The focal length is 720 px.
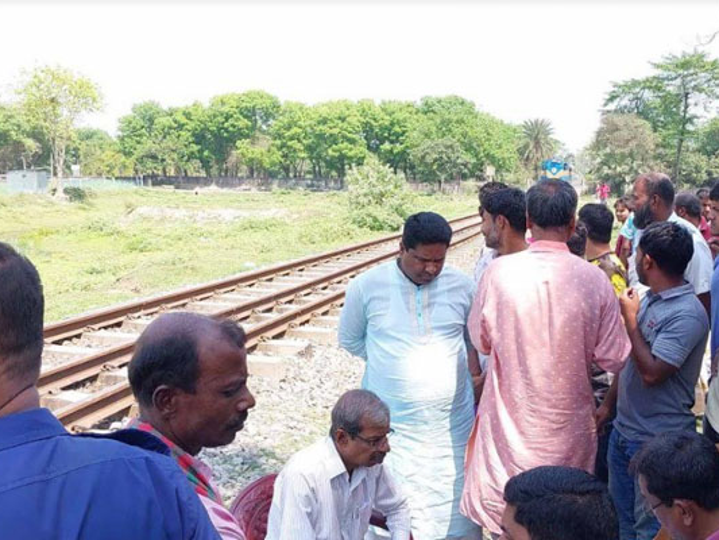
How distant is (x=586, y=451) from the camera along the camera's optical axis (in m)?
3.17

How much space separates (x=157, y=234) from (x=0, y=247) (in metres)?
25.0

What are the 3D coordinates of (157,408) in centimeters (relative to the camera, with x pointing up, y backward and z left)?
(-35, -186, 52)

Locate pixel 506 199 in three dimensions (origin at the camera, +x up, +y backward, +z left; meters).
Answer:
(0.38, -3.82, -0.78)

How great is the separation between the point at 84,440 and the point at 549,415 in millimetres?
2207

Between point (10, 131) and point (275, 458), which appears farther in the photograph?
point (10, 131)

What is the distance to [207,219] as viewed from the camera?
36.3 metres

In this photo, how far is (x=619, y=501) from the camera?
3605mm

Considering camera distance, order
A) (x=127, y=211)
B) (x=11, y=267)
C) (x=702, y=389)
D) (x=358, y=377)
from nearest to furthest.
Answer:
(x=11, y=267)
(x=702, y=389)
(x=358, y=377)
(x=127, y=211)

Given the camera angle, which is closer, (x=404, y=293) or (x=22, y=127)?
(x=404, y=293)

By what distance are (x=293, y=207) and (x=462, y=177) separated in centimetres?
3192

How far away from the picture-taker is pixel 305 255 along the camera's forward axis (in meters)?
18.2

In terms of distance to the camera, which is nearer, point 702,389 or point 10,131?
point 702,389

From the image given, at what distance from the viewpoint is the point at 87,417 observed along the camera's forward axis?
5.87 m

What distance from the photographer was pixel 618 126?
46.3 m

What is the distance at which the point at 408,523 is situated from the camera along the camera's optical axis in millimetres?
3136

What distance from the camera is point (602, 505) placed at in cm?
215

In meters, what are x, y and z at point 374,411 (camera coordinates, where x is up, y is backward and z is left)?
(-0.56, -2.85, -0.06)

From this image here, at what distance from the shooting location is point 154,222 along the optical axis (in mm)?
33971

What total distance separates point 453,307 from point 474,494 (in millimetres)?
893

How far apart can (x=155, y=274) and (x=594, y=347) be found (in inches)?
532

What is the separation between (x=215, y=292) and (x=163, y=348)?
32.1 ft

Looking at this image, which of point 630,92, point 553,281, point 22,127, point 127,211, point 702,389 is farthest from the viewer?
point 22,127
